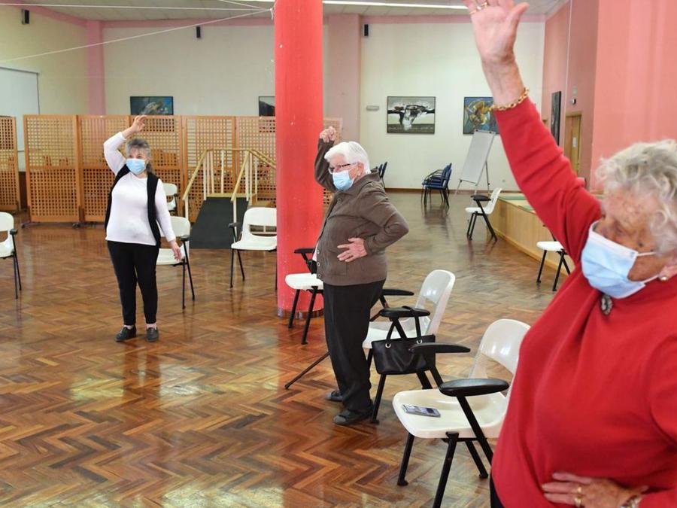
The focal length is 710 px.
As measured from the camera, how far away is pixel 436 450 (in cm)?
363

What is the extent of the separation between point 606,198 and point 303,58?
16.5 ft

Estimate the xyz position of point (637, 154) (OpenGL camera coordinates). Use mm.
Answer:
(571, 190, -1318)

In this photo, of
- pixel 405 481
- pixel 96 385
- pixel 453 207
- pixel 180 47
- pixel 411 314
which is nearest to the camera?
pixel 405 481

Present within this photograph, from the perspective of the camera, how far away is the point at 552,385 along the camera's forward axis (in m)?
1.34

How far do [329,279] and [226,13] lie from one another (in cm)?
1581

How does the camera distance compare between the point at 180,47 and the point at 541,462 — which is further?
the point at 180,47

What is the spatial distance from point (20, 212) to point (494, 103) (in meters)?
14.7

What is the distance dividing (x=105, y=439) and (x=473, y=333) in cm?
305

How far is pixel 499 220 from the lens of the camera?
39.3 ft

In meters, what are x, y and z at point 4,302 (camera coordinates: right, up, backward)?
(-3.21, -0.46, -7.00)

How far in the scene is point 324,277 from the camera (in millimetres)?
4015

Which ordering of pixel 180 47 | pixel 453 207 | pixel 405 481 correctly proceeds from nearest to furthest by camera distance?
1. pixel 405 481
2. pixel 453 207
3. pixel 180 47

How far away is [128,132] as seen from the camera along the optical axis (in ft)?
18.6

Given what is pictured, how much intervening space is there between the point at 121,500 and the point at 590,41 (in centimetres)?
1270

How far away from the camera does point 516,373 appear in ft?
4.94

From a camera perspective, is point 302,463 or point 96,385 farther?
point 96,385

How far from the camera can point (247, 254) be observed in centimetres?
999

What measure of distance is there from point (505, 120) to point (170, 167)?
12.0m

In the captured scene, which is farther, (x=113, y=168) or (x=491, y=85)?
(x=113, y=168)

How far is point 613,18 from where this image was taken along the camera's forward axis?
12598 mm

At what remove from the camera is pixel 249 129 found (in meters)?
12.4

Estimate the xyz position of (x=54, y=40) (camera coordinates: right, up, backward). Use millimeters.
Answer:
(-7132, 5379, -18193)
